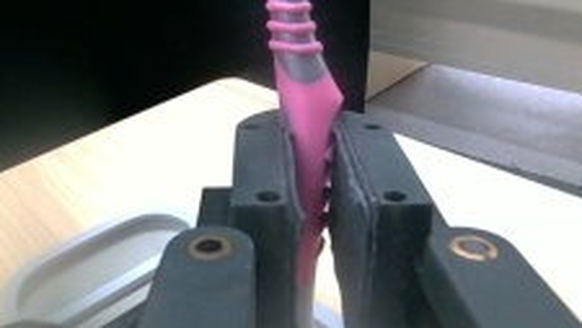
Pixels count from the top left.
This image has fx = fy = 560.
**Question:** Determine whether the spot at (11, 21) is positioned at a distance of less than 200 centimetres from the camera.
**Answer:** yes

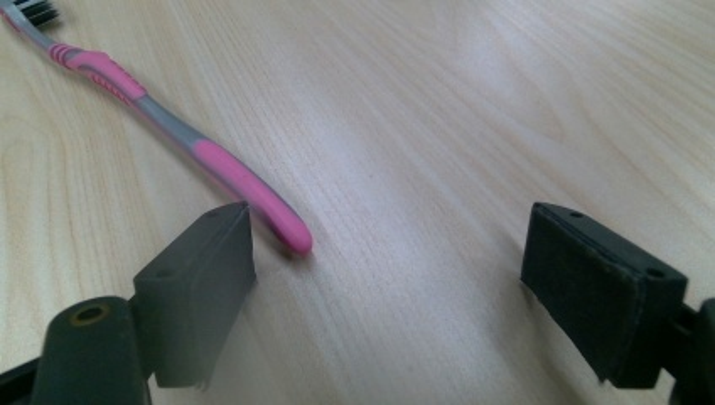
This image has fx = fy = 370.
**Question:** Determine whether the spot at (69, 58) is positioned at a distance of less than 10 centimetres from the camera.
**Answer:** no

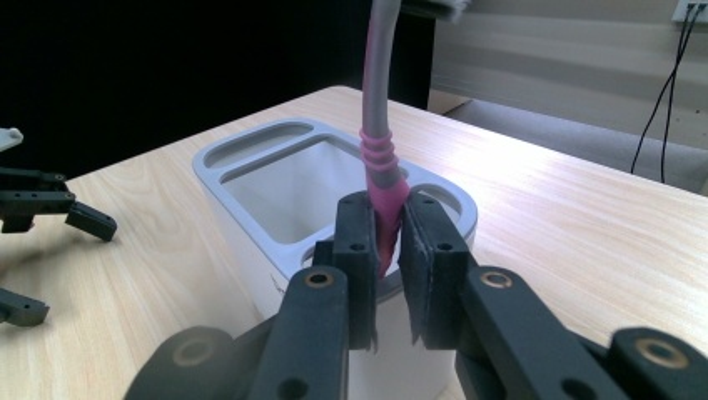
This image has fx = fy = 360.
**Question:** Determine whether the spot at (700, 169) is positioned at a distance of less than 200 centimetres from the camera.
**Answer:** yes

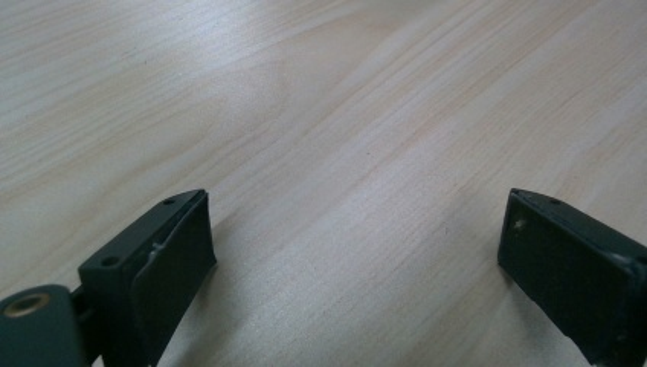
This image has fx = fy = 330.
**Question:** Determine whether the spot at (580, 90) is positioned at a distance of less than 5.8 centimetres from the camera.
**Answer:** no

